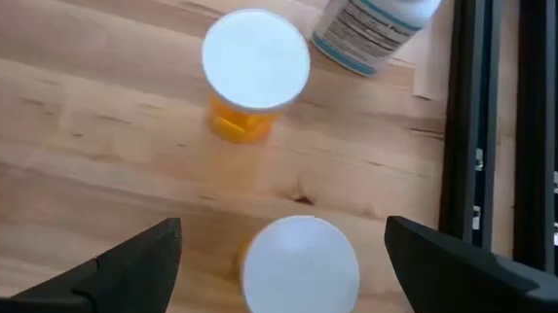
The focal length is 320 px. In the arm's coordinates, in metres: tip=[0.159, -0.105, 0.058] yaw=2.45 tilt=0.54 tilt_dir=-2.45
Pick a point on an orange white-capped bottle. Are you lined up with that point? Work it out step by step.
Orange white-capped bottle: pixel (299, 276)
Spot straight below the gripper: (283, 228)
Gap right in the picture ≈ 0.005 m
Gap up in the picture ≈ -0.018 m
Picture right, in the arm's axes = (cos(yaw), sin(yaw)) = (cos(2.45), sin(2.45)) = (-0.770, 0.638)
Picture up, in the arm's axes = (-sin(yaw), cos(yaw)) = (-0.638, -0.770)
Move = gap right · picture right + gap up · picture up = 0.005 · (-0.770, 0.638) + (-0.018) · (-0.638, -0.770) = (0.008, 0.017) m
New position = tip + move = (0.159, -0.105) + (0.008, 0.017) = (0.167, -0.088) m
Length of the move = √(0.008² + 0.017²) = 0.019 m
Lined up (within 0.02 m)? 0.019 < 0.02, so yes
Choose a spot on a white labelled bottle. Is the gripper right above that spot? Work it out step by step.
White labelled bottle: pixel (372, 29)
Spot straight below the gripper: (283, 228)
Gap right in the picture ≈ 0.053 m
Gap up in the picture ≈ 0.105 m
Picture right, in the arm's axes = (cos(yaw), sin(yaw)) = (cos(2.45), sin(2.45)) = (-0.770, 0.638)
Picture up, in the arm's axes = (-sin(yaw), cos(yaw)) = (-0.638, -0.770)
Move = gap right · picture right + gap up · picture up = 0.053 · (-0.770, 0.638) + 0.105 · (-0.638, -0.770) = (-0.108, -0.047) m
New position = tip + move = (0.159, -0.105) + (-0.108, -0.047) = (0.051, -0.152) m
Length of the move = √((-0.108)² + (-0.047)²) = 0.118 m
Lined up (within 0.02 m)? 0.118 ≥ 0.02, so no
